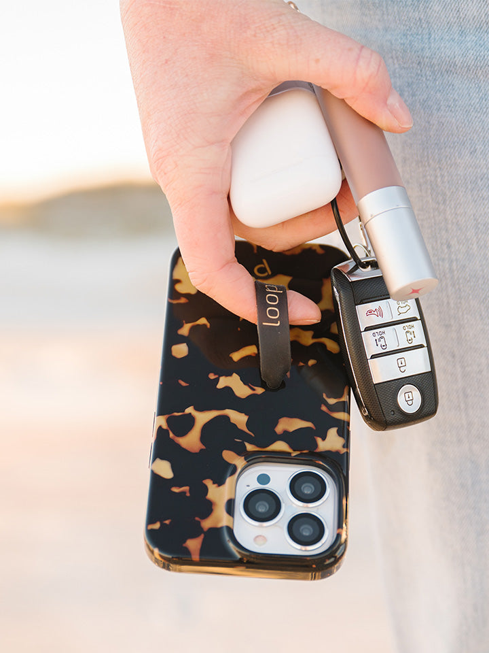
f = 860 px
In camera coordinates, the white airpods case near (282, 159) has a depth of 13 inches.
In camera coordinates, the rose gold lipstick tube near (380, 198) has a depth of 12 inches.
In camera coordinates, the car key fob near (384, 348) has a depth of 14 inches.
